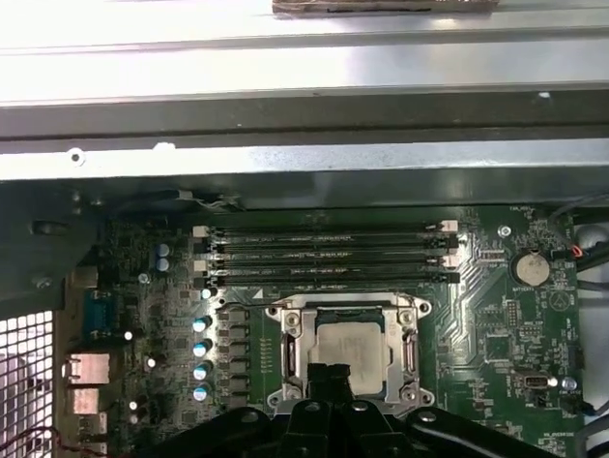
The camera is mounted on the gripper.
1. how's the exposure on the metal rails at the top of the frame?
Very bright, partly blown out
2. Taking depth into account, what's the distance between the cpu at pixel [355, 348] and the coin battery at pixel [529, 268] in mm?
It's about 117 mm.
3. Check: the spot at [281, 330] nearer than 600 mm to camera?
Yes.
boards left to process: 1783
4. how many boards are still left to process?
There are 1783 boards left to process.
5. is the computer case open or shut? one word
Open
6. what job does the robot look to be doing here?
It seems to be working on the processor area of a computer motherboard, maybe fitting or removing a part.
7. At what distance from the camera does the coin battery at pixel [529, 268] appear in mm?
Looks like 233 mm.
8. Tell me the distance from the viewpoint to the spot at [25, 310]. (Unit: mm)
Its depth is about 186 mm.
